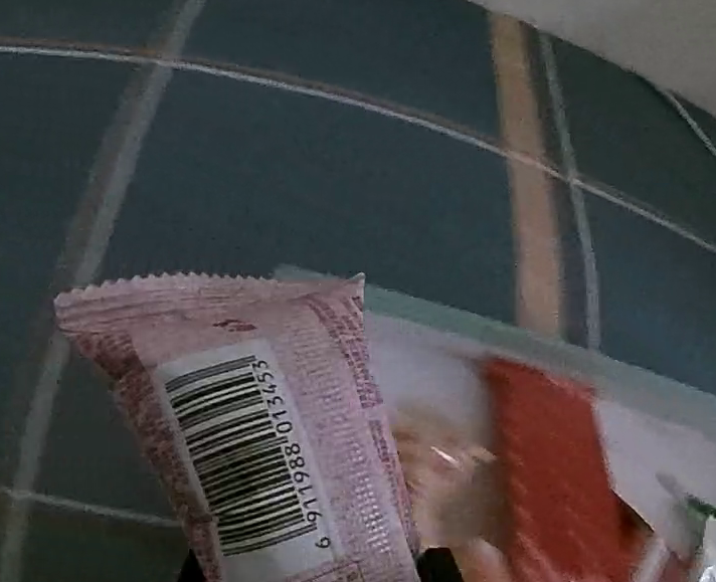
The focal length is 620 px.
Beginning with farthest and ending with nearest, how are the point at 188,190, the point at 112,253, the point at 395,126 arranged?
the point at 395,126, the point at 188,190, the point at 112,253

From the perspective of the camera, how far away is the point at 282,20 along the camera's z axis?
0.33 meters

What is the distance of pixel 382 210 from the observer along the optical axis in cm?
28.1

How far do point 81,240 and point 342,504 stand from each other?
17.8cm

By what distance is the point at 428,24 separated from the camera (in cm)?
37.4

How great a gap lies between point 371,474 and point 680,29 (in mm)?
462

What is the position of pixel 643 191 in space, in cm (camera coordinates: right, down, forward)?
(18.1, -7.0, 36.4)

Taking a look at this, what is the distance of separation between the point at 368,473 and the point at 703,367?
28.2 centimetres

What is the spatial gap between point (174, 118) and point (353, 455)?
21.8cm

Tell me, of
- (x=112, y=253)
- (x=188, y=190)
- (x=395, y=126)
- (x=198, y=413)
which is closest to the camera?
(x=198, y=413)

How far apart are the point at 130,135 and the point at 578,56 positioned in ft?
1.07

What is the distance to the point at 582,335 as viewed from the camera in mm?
285

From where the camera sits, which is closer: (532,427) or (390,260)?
(532,427)

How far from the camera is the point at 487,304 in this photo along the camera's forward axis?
274 mm

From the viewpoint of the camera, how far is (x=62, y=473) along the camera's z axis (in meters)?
0.19

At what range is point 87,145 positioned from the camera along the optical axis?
252 mm

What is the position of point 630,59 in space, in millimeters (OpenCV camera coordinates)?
(216, -193, 438)

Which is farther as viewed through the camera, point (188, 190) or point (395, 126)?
point (395, 126)

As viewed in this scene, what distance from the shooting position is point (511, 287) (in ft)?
0.93

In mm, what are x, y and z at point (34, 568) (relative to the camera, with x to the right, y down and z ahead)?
(-106, 88, 168)

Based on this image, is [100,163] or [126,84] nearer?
[100,163]

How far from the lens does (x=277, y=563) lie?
94 millimetres

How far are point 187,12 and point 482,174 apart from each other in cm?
18.3
